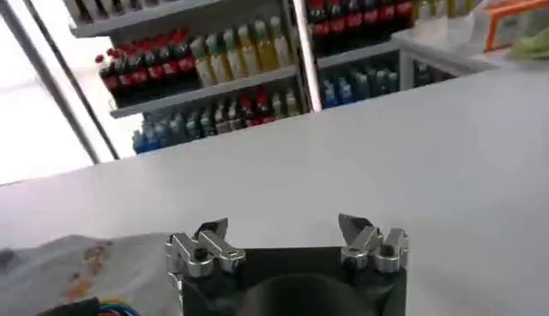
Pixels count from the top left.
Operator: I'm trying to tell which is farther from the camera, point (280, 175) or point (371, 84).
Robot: point (371, 84)
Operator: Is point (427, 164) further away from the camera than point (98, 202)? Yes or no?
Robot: No.
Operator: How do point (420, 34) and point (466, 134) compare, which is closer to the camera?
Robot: point (466, 134)
